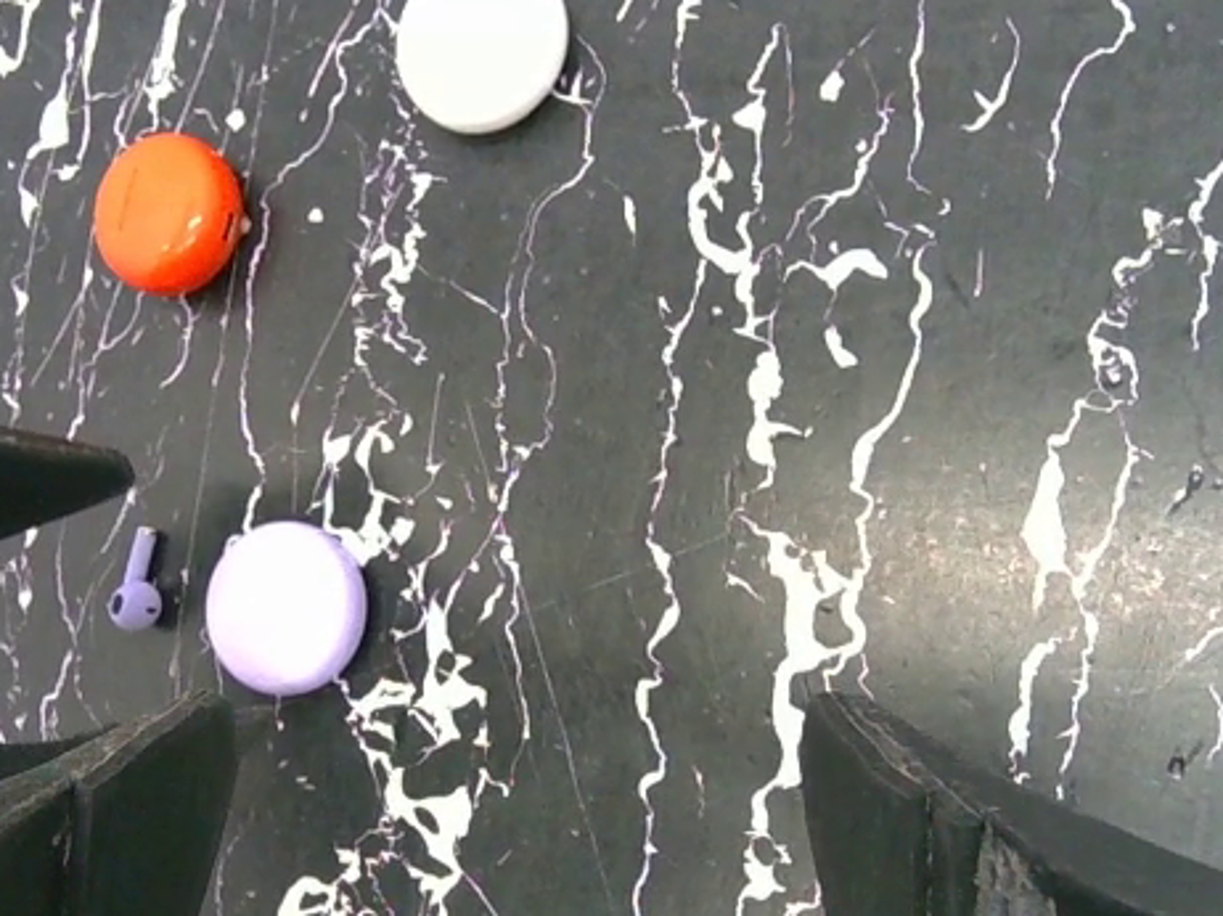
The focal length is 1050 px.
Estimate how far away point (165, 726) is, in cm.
12.3
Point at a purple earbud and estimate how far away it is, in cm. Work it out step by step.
Position in the image: (133, 607)
Edge pixels: (136, 533), (136, 631)
Span in pixels = 631 - 533 = 98 px
Actual span ≈ 3.2 cm
Depth = focal length · actual span / span in pixels = 1050 · 3.2 / 98 = 34.3 cm
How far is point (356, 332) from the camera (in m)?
0.310
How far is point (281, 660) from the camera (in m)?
0.288
